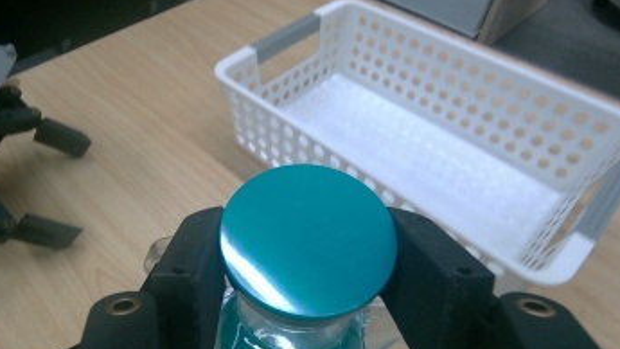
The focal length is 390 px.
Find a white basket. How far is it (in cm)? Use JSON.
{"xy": [484, 146], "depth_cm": 34.4}
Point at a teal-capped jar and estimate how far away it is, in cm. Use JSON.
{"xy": [308, 234], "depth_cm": 8.7}
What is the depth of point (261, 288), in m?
0.079
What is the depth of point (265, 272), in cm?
8.1
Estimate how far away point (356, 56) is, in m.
0.393
